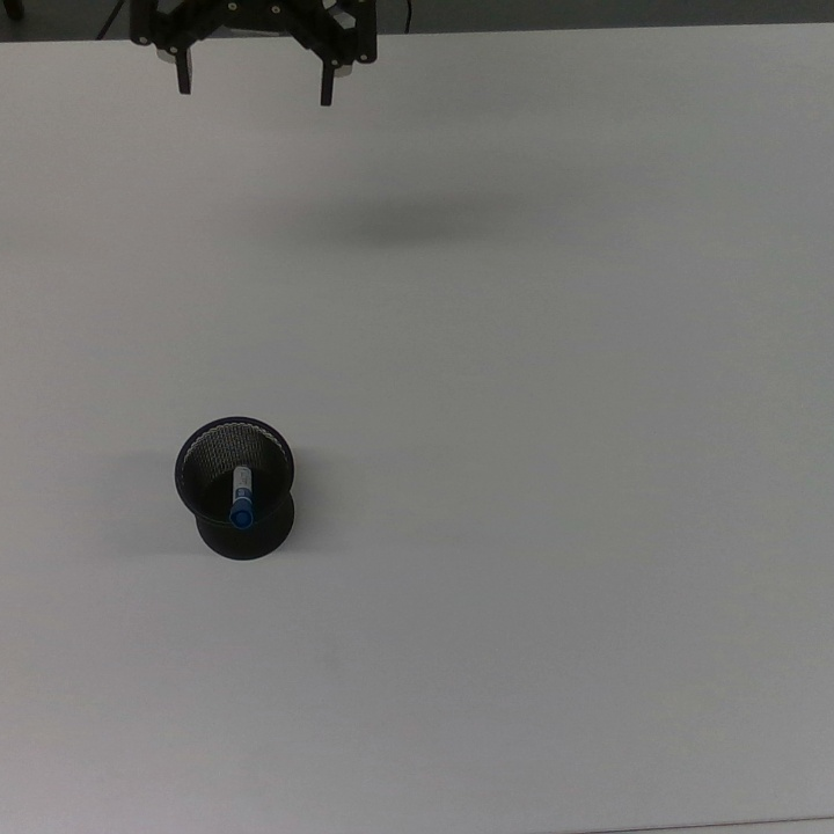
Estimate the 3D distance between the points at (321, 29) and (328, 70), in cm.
3.0
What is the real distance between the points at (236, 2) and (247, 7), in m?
0.014
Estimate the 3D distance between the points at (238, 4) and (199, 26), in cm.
3.3
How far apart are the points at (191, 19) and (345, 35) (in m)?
0.097
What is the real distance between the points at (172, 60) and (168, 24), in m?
0.025
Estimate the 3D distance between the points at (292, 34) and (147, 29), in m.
0.089
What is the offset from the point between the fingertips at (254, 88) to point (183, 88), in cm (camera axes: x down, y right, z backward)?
0.4, -4.5, 1.4
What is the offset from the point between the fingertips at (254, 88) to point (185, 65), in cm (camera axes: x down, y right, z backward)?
-0.6, -4.0, 2.9
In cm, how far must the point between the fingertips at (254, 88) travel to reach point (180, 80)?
5.0
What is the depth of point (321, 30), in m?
0.637
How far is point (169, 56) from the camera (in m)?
0.657
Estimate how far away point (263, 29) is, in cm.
63.1
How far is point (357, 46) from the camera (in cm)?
64.1
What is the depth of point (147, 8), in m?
0.615
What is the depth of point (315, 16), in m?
0.638
